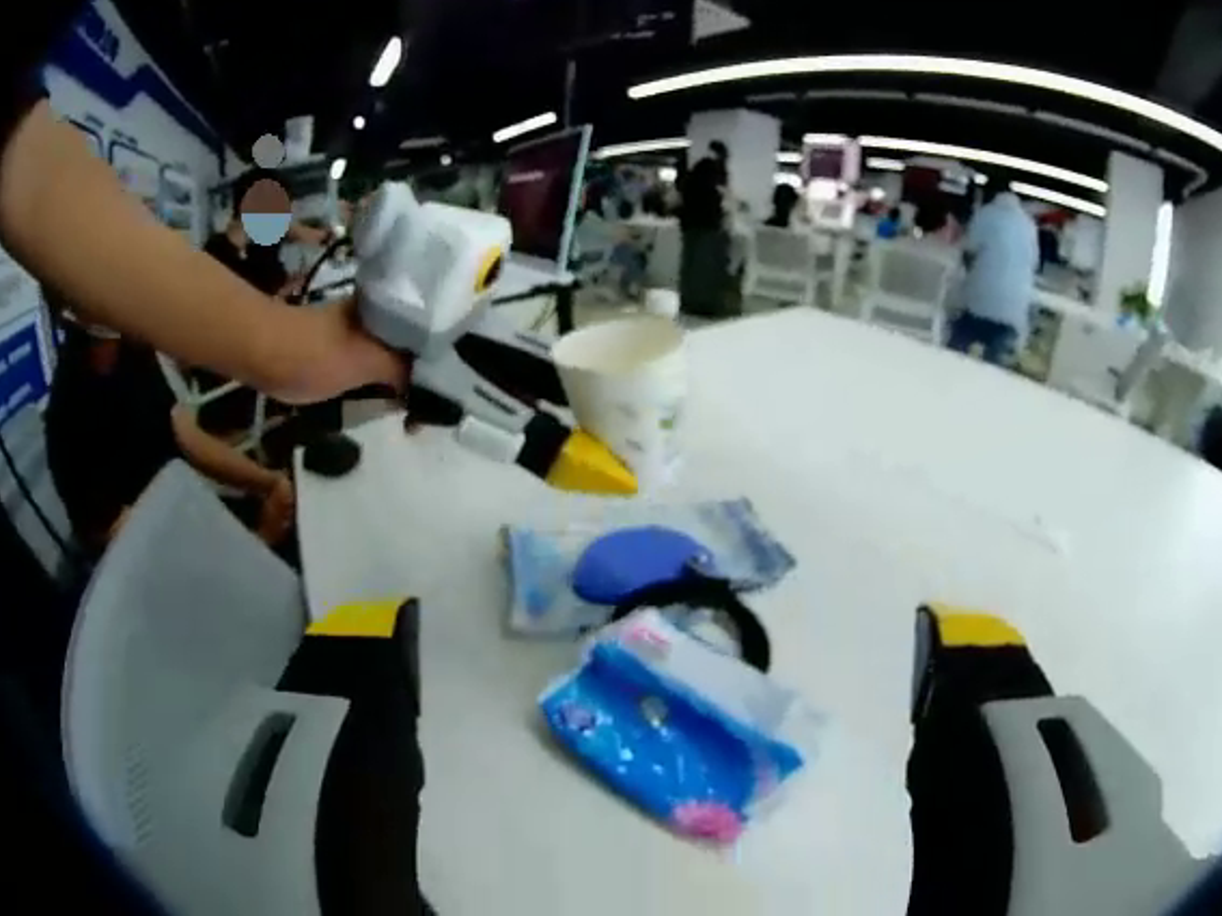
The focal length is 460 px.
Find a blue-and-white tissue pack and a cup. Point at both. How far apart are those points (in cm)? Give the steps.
Blue-and-white tissue pack: at (677, 723), depth ~ 20.4 cm
Cup: at (621, 414), depth ~ 22.0 cm
Difference across the image ~ 17.0 cm
Depth difference = 22.0 - 20.4 = 1.6 cm
Straight-line distance = sqrt(difference across the image**2 + depth difference**2) = sqrt(17.0**2 + 1.6**2) = 17.1 cm
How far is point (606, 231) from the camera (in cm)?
429.0
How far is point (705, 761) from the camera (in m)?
0.188
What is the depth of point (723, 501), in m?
0.408
